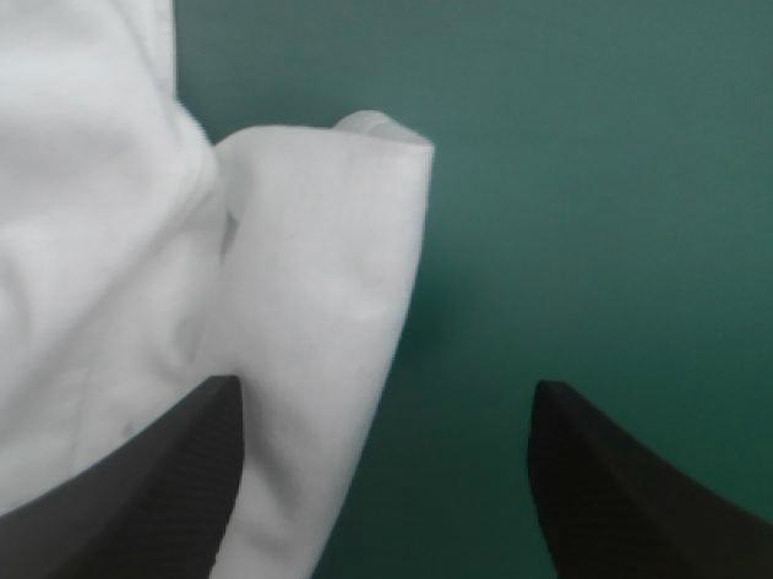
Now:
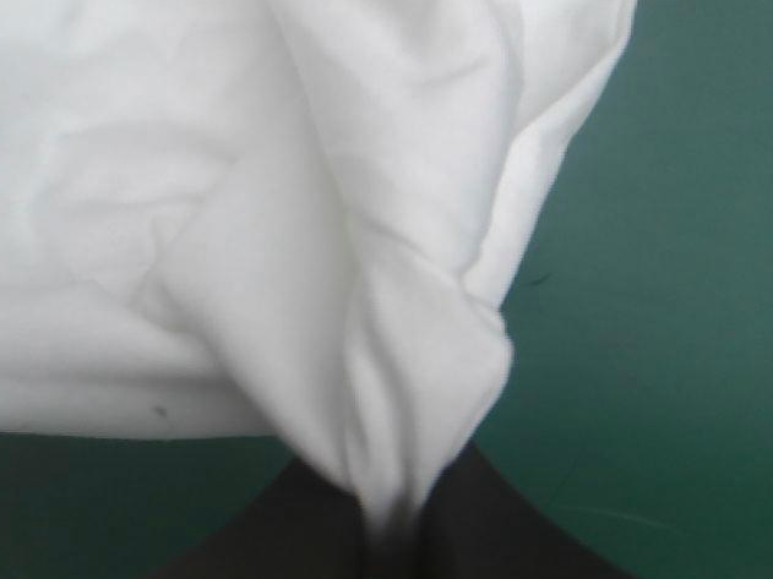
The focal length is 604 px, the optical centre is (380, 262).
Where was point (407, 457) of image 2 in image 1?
moved
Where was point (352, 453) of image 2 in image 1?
moved
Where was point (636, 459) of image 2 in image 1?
out of view
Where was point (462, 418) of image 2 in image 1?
moved
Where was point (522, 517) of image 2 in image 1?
on the gripper
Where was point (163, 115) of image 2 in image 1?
out of view
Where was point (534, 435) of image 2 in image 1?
out of view
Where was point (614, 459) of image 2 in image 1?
out of view
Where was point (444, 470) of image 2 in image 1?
on the gripper
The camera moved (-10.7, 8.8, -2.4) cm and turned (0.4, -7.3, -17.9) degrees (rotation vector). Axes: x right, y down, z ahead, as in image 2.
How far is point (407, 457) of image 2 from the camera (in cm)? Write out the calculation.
Same point in image 1: it moved, so can't triangulate
Estimated depth ≈ 9.2 cm
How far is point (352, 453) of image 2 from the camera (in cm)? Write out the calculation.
Same point in image 1: it moved, so can't triangulate
Estimated depth ≈ 8.9 cm
